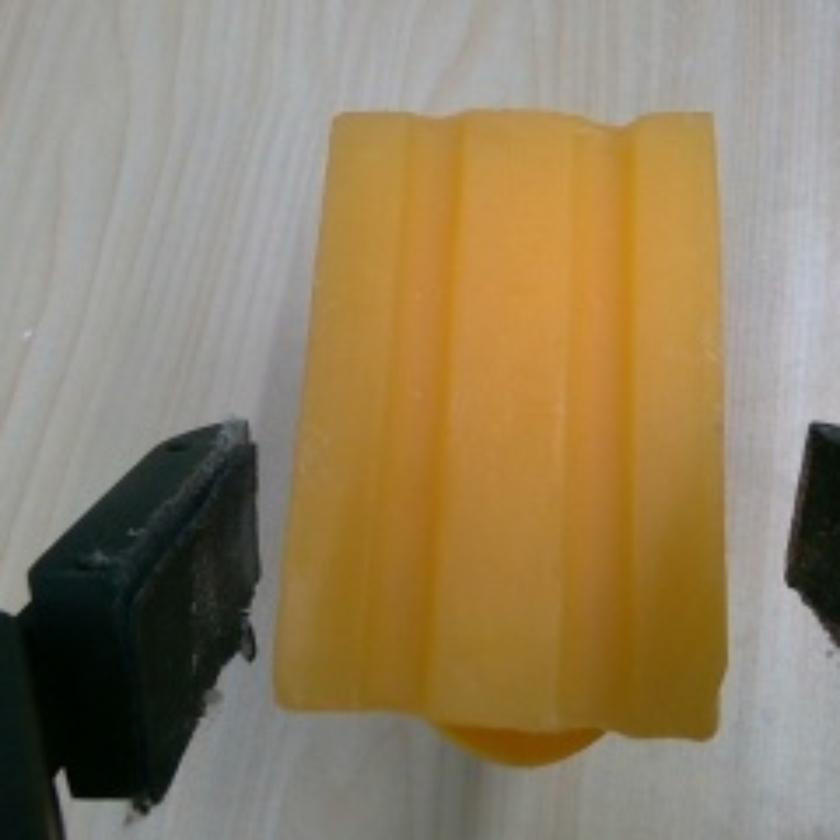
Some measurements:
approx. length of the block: 12 centimetres
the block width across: 7 centimetres
